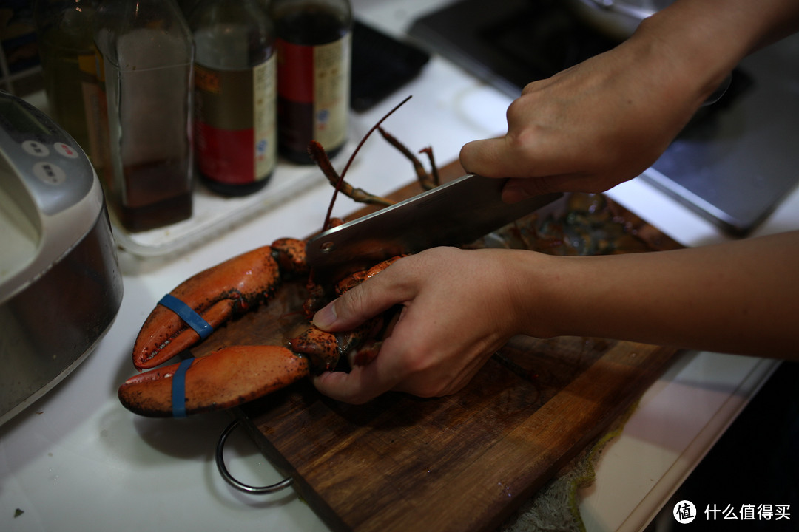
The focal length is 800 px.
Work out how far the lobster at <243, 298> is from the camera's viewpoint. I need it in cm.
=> Looks like 56.2 centimetres.
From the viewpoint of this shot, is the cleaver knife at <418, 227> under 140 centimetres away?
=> Yes.
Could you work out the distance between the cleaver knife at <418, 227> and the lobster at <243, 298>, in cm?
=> I'd say 13.3 centimetres.
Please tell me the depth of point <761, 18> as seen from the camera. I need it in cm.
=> Maybe 53.6 centimetres.
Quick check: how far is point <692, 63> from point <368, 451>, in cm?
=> About 32.8 centimetres apart.
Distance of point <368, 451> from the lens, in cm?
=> Maybe 51.6 centimetres.
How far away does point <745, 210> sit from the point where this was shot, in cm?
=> I'd estimate 74.9 centimetres.
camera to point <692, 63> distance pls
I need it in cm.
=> The camera is 51.7 centimetres from point <692, 63>.
